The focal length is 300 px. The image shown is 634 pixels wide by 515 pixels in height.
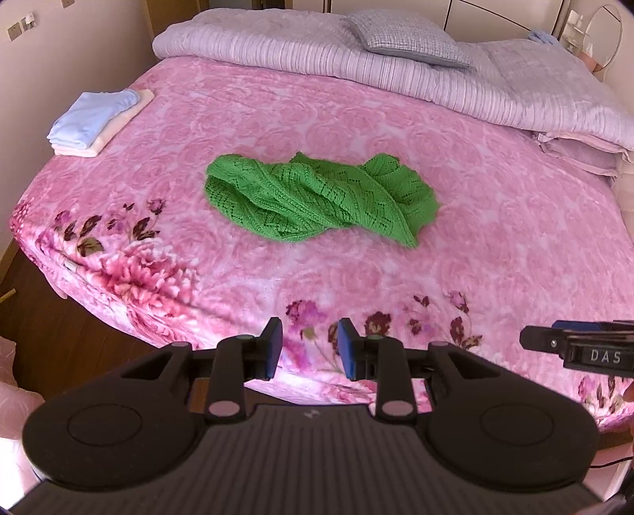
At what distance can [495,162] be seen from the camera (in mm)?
669

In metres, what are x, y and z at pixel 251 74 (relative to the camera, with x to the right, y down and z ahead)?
(-0.192, -0.579, 0.813)

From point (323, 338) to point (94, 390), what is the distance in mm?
383

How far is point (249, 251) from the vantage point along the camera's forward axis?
19.30 inches

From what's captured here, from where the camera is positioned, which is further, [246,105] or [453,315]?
[246,105]

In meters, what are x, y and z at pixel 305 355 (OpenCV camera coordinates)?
(-0.009, 0.142, 0.413)

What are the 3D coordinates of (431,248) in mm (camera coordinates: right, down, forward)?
(220, -14, 517)

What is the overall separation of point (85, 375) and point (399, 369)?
112.5 centimetres

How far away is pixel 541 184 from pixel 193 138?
0.941 meters

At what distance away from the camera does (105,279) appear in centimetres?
45.9

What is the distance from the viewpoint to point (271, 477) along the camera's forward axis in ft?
0.141

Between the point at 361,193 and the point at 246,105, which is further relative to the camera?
the point at 246,105

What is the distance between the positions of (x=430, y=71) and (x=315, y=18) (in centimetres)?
55.5

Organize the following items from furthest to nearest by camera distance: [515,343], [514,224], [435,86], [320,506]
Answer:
[435,86]
[514,224]
[515,343]
[320,506]

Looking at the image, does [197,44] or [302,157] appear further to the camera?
[197,44]

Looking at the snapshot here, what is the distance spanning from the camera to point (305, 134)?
2.205 ft

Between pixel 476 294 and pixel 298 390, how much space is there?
1.138 ft

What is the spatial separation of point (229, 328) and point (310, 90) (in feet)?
2.260

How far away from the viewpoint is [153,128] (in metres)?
0.660

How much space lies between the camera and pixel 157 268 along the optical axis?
0.468 metres

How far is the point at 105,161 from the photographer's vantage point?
587 mm

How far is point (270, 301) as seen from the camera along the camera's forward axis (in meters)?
0.448

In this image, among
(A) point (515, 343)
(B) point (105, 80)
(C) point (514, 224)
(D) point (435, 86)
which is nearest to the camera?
(A) point (515, 343)
